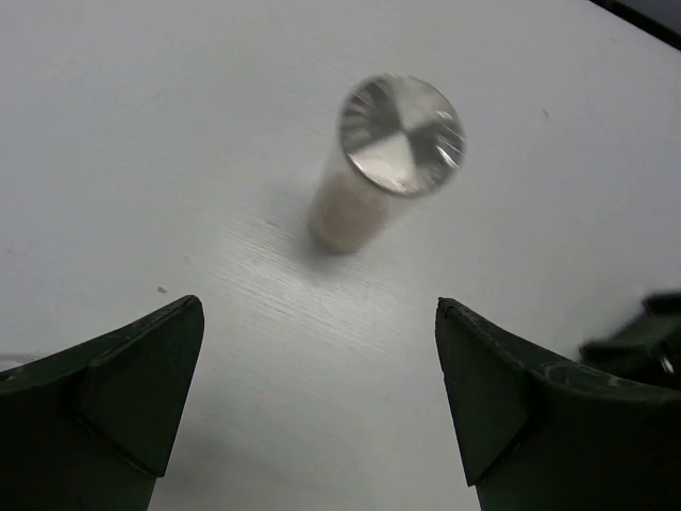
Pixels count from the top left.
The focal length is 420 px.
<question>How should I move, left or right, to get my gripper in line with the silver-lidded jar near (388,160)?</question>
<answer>right</answer>
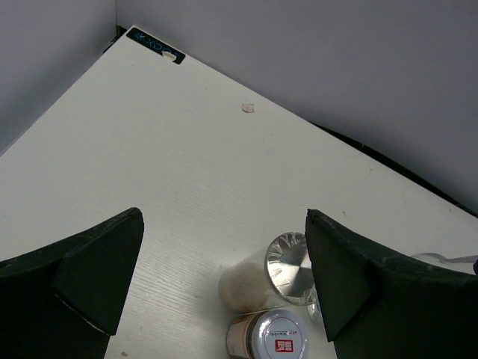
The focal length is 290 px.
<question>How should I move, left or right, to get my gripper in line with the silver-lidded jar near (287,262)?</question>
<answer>right</answer>
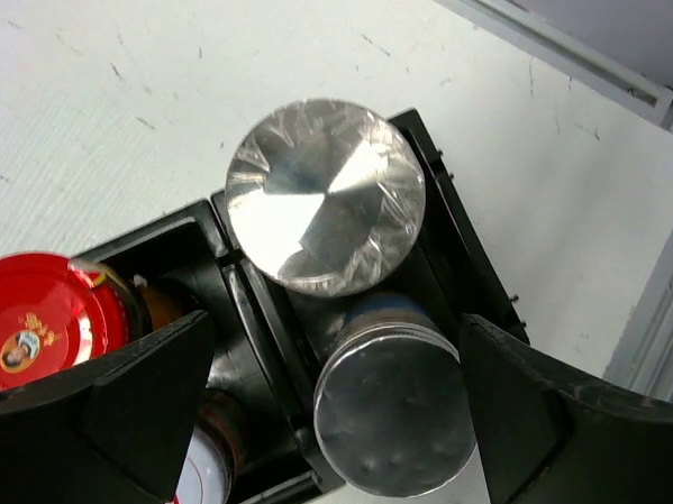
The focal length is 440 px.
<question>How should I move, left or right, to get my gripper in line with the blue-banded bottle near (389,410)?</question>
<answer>right</answer>
